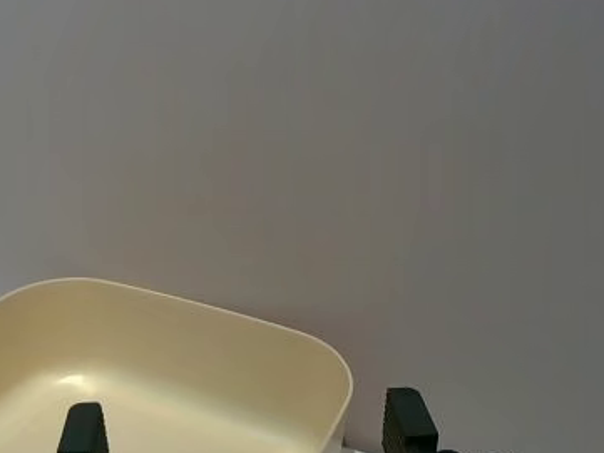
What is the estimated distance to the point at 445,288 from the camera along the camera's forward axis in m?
0.350

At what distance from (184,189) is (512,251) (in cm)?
18.0

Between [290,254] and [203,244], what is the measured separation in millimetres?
56

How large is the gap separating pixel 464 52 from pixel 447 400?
19.3cm

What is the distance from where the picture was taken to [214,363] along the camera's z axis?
1.370 feet

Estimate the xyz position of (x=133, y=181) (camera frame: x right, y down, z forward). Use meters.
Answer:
(-0.102, -0.027, 0.392)

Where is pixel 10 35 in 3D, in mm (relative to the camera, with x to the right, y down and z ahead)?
(-170, -112, 377)

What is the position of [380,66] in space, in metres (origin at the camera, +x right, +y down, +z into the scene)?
(0.035, -0.073, 0.312)

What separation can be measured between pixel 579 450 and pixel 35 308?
1.133ft

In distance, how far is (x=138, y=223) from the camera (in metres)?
0.406

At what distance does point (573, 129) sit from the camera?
295 millimetres

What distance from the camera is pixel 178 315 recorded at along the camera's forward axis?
417mm

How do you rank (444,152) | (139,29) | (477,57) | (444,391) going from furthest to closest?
(444,391), (139,29), (444,152), (477,57)

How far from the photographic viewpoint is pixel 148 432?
418 millimetres

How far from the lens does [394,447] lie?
0.558 ft

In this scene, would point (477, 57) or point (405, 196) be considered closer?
point (477, 57)

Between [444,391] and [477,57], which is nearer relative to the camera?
[477,57]

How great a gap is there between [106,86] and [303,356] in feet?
0.634

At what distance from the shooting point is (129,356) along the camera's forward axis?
1.460 feet

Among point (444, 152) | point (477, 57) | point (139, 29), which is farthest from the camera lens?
point (139, 29)

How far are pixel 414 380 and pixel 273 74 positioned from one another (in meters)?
0.188

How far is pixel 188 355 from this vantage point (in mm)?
425
